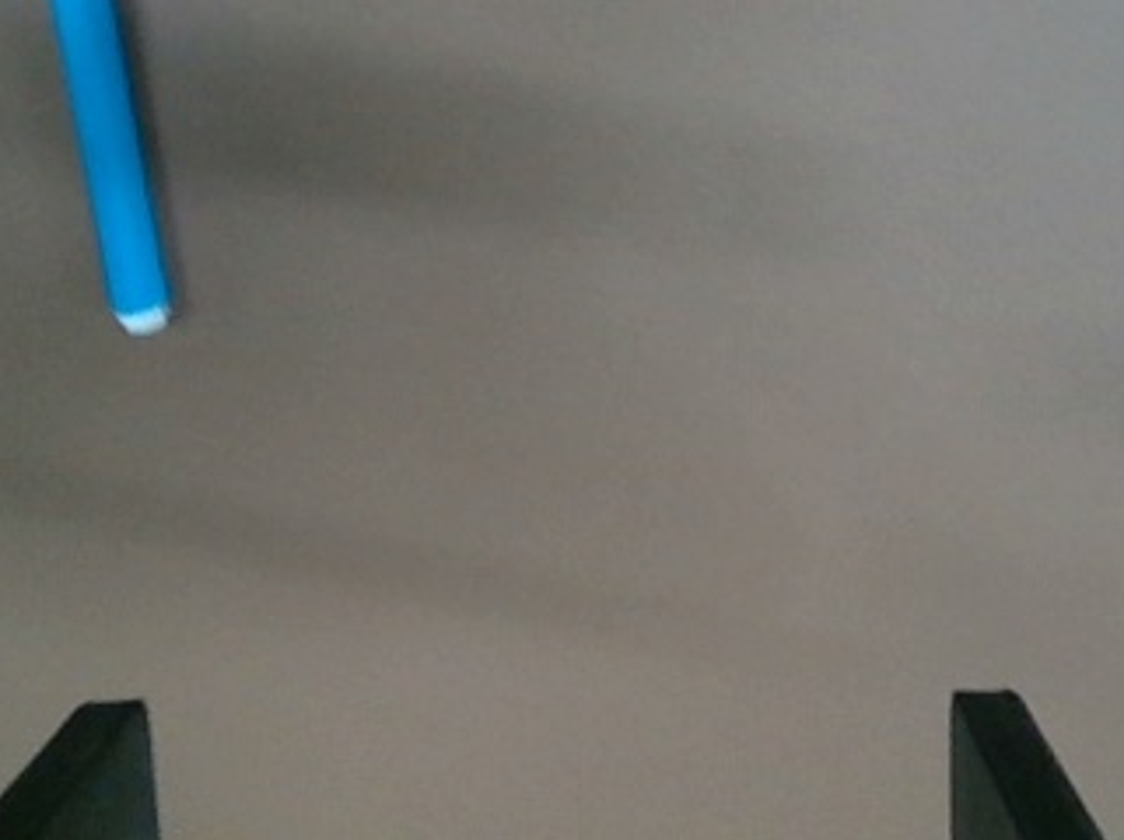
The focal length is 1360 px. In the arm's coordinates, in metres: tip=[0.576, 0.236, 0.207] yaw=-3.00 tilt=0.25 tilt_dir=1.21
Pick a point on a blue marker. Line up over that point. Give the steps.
Blue marker: pixel (99, 85)
Going straight down, the gripper lands at: (688, 197)
Error right in the picture ≈ -0.153 m
Error up in the picture ≈ 0.031 m
Picture right, in the arm's axes = (cos(yaw), sin(yaw)) = (cos(-3.00), sin(-3.00)) = (-0.990, -0.141)
Picture up, in the arm's axes = (-sin(yaw), cos(yaw)) = (0.141, -0.990)
Move = error right × picture right + error up × picture up = -0.153 × (-0.990, -0.141) + 0.031 × (0.141, -0.990) = (0.156, -0.009) m
Goal = tip + move = (0.576, 0.236) + (0.156, -0.009) = (0.732, 0.227) m
Length of the move = √(0.156² + (-0.009)²) = 0.156 m
Lined up before the move (within 0.02 m)? 0.156 ≥ 0.02, so no
